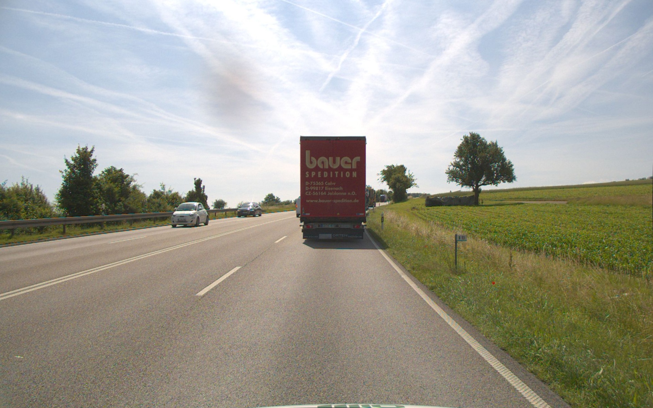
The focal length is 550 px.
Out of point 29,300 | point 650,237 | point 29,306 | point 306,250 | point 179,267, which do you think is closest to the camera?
point 29,306

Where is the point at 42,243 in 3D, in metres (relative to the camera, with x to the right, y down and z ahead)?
(-11.66, 1.63, 22.10)

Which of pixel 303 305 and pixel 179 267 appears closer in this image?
pixel 303 305

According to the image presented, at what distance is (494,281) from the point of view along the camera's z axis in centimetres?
1001

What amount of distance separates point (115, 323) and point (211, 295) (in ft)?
7.04

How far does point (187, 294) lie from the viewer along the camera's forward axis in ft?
30.4

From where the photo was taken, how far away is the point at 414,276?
453 inches

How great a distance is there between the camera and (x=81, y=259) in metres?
15.1

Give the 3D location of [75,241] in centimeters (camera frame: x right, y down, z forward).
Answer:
(-1067, 163, 2286)

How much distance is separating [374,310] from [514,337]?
2.22 meters

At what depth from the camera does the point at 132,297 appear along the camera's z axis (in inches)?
350

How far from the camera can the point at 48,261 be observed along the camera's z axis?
1471cm

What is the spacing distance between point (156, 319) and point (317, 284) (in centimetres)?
365

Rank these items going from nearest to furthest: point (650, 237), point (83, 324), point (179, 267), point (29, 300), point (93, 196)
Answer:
1. point (83, 324)
2. point (29, 300)
3. point (179, 267)
4. point (650, 237)
5. point (93, 196)

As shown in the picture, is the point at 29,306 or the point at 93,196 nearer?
the point at 29,306

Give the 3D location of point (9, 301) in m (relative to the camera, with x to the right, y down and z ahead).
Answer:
(-5.06, 1.50, 8.62)

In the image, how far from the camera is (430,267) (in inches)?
488

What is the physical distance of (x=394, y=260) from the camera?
14576mm

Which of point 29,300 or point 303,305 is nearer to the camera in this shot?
point 303,305

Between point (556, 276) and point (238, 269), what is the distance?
21.9ft

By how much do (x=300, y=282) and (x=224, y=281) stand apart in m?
1.52

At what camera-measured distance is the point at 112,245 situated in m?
20.2

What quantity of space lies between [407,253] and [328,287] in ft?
20.3
